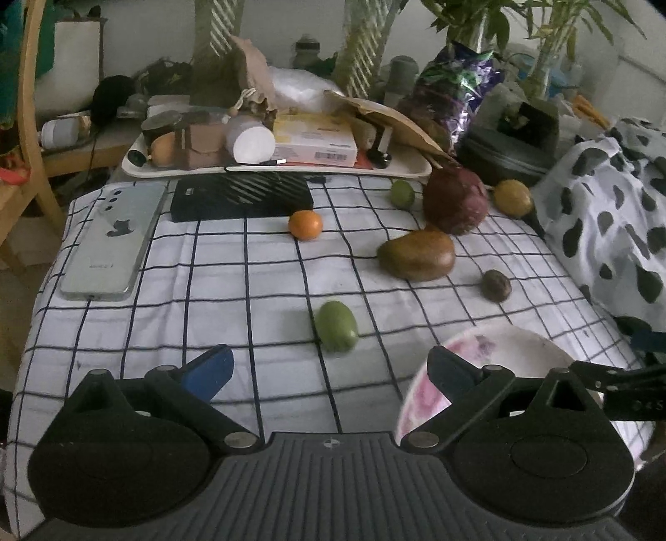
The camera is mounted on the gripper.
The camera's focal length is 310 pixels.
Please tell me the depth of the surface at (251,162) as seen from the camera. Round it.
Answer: Its depth is about 0.34m.
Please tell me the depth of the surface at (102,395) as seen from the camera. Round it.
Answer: Its depth is about 0.07m.
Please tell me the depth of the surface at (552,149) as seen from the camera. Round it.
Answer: Its depth is about 0.47m.
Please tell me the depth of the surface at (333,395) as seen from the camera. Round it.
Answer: Its depth is about 0.19m.
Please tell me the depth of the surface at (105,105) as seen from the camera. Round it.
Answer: Its depth is about 0.51m.
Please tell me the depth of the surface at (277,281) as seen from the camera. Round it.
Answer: Its depth is about 0.25m.
